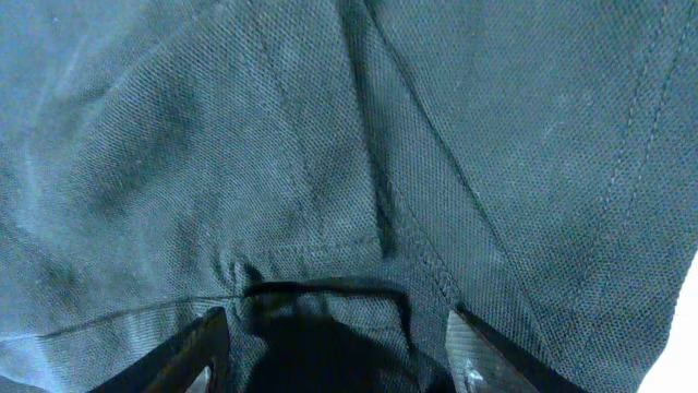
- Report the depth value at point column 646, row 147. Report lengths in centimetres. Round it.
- 8 centimetres
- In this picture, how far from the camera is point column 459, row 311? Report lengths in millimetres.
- 89 millimetres
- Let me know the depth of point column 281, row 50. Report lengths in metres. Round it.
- 0.08 metres
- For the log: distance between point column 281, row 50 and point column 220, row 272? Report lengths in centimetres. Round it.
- 6 centimetres
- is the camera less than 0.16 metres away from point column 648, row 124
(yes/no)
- yes
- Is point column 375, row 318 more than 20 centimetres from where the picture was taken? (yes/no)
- no
